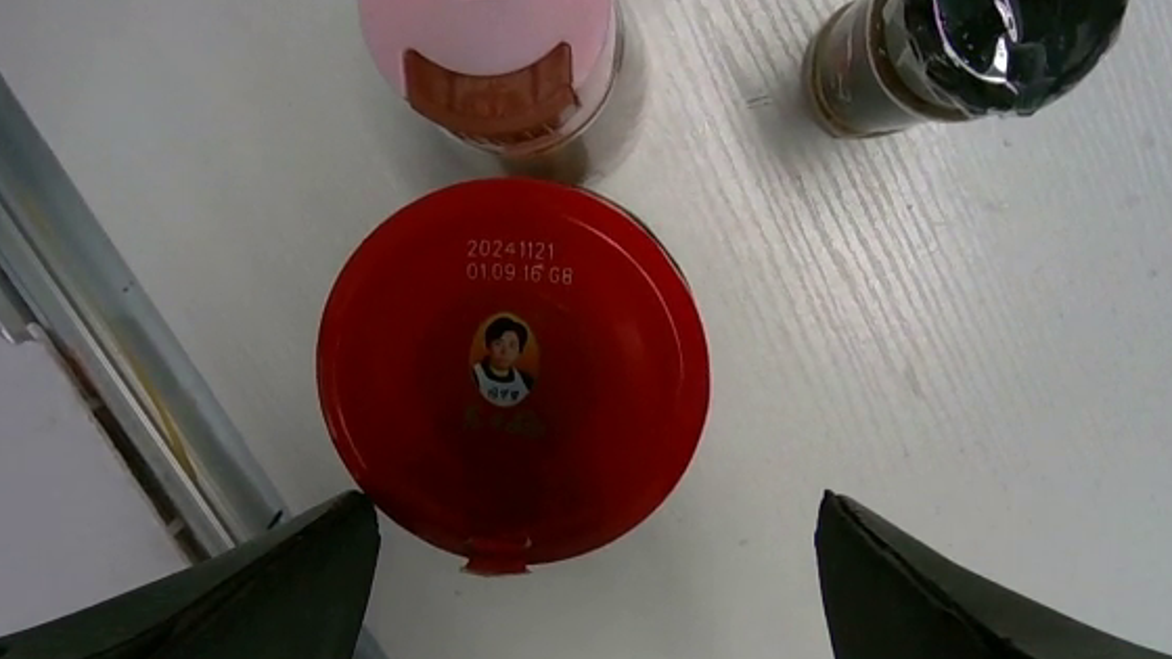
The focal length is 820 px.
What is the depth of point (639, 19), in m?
0.244
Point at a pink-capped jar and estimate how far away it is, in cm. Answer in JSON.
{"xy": [492, 13], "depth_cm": 14.8}
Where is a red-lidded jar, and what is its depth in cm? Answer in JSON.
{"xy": [515, 354], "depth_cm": 14.0}
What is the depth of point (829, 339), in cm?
26.7
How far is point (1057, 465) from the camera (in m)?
0.277
